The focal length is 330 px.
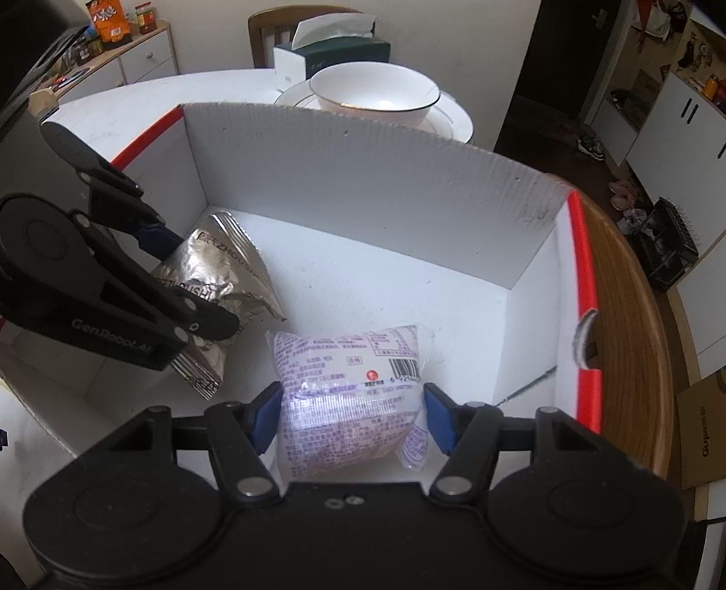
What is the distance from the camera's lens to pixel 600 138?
6.110 feet

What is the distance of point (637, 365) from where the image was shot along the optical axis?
21.3 cm

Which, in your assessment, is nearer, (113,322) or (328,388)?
(113,322)

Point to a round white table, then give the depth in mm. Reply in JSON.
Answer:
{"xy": [136, 98], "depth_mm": 435}

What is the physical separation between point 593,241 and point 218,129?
0.360 metres

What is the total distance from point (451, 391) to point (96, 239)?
8.28 inches

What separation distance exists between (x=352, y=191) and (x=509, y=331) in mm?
148

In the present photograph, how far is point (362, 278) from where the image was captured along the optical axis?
249 mm

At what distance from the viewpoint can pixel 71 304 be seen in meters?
0.072

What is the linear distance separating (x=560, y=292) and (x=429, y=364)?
99 mm

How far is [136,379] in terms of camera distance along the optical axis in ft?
0.651

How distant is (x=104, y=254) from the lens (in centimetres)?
10.1

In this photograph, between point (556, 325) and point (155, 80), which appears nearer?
point (556, 325)

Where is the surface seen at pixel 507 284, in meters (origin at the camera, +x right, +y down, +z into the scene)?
(0.119, -0.021, 0.245)

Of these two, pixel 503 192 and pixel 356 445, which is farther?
pixel 503 192

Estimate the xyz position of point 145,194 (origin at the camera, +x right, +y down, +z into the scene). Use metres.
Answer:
(-0.149, -0.083, 0.197)

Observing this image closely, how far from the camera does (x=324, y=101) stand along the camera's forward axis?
0.233m

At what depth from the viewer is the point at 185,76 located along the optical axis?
1.532ft
